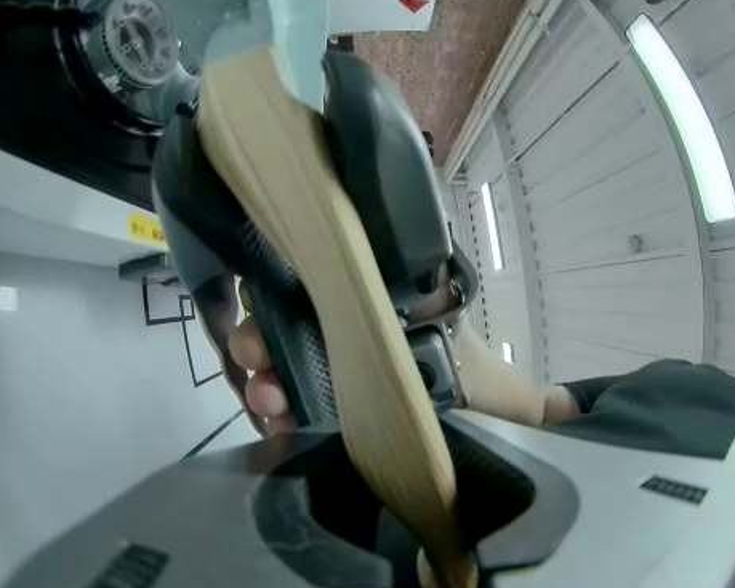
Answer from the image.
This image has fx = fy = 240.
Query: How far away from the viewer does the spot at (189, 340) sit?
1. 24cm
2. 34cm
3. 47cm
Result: 1
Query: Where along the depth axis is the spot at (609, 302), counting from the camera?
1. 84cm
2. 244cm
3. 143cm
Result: 3
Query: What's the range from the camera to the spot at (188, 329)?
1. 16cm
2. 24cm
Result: 2
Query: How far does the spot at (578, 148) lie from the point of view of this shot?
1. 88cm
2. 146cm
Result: 2
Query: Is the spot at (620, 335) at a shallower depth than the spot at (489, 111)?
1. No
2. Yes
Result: 2
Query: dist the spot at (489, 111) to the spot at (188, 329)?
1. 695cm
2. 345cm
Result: 2
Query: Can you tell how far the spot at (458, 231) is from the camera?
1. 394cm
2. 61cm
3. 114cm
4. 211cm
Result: 1
